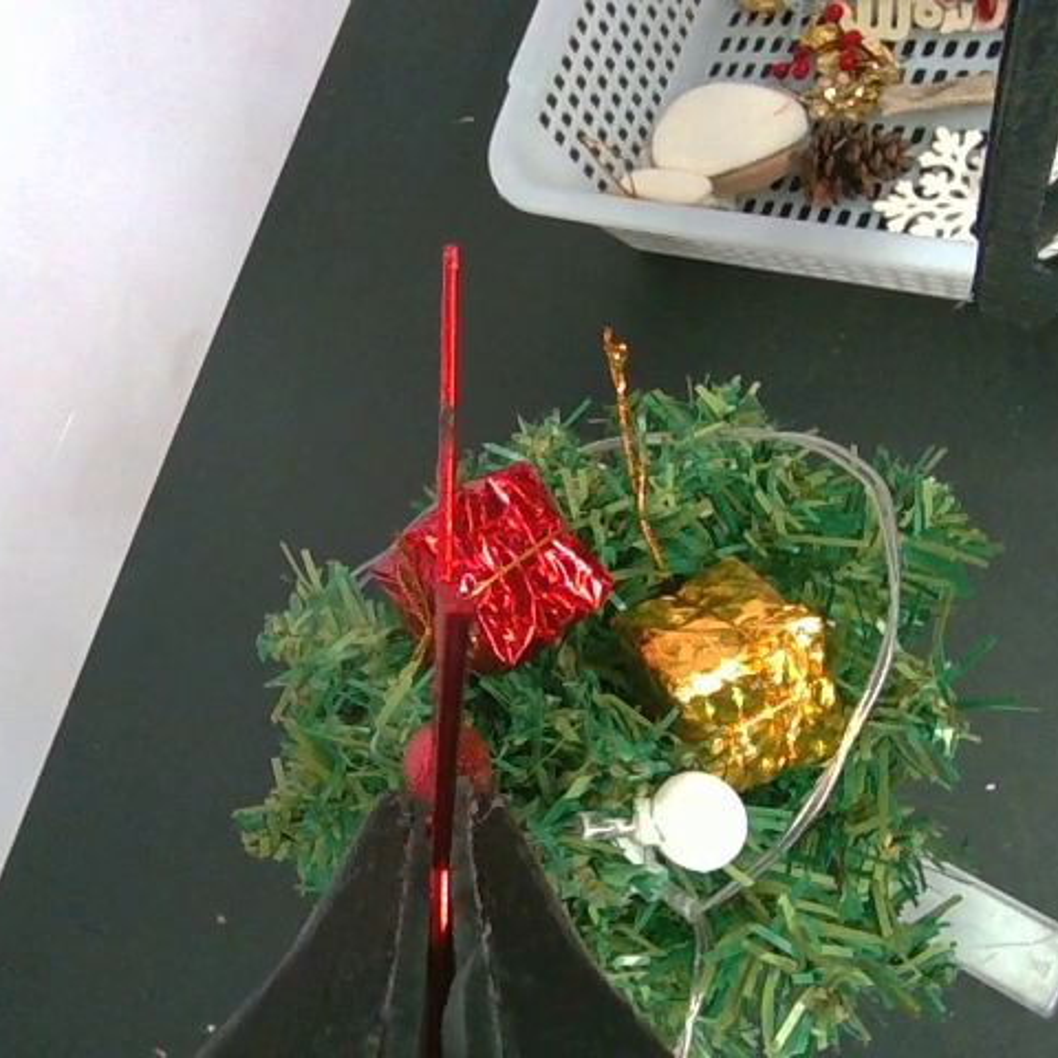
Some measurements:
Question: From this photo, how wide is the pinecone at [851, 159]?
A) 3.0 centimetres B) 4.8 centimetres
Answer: B

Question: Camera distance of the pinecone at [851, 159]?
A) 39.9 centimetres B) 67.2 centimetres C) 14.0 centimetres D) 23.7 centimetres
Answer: A

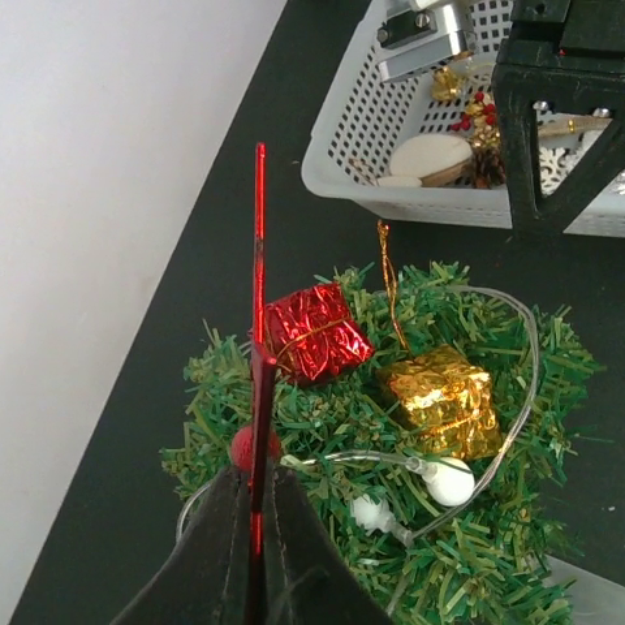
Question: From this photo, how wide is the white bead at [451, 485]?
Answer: 1.5 centimetres

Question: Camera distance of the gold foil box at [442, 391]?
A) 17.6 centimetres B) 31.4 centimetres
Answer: A

